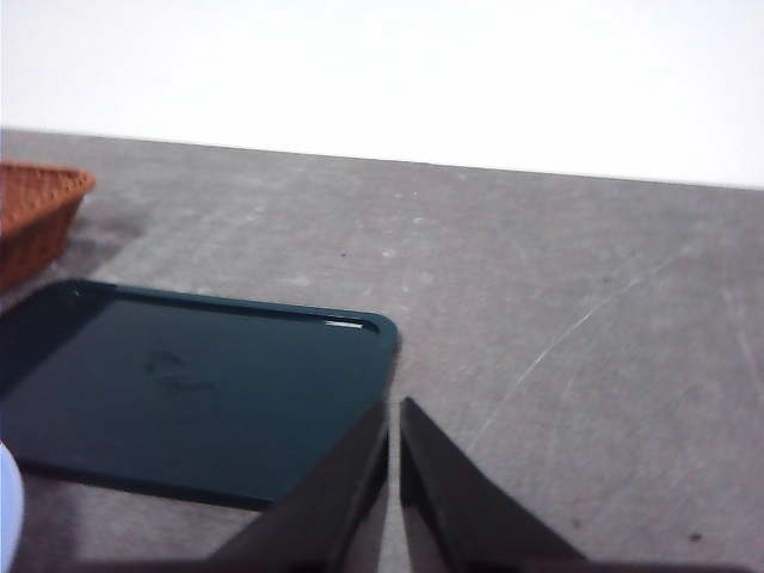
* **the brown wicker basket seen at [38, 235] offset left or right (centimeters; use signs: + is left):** 26.6
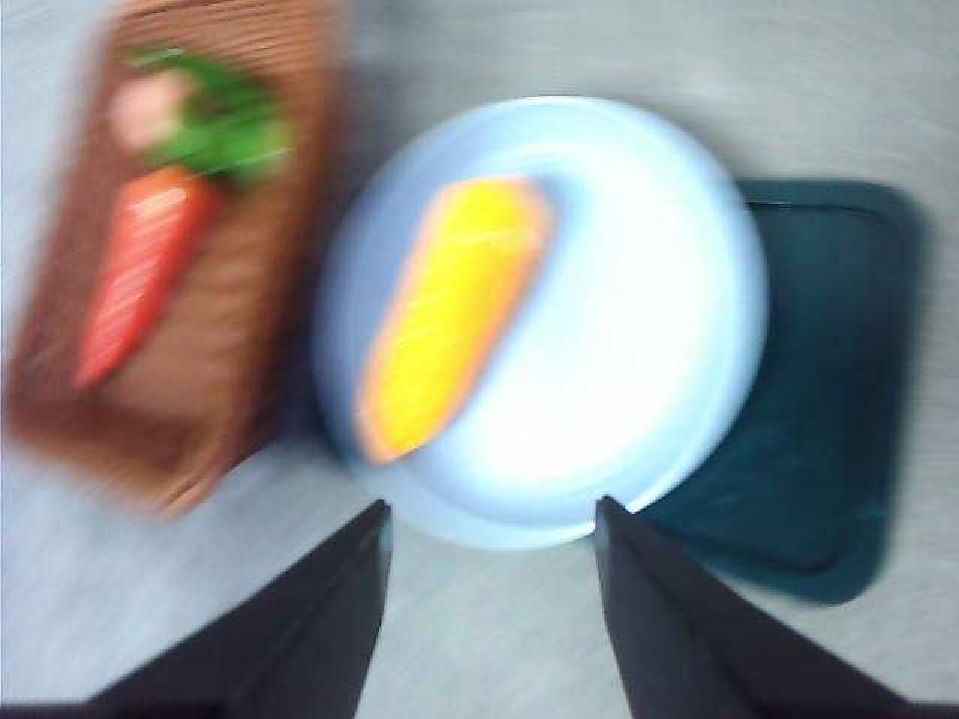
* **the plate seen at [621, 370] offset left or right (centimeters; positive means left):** -5.5
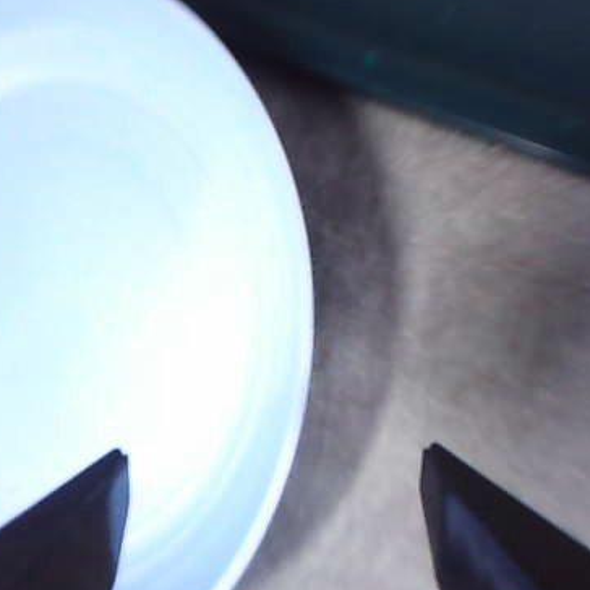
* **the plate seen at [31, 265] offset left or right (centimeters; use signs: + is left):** 7.3
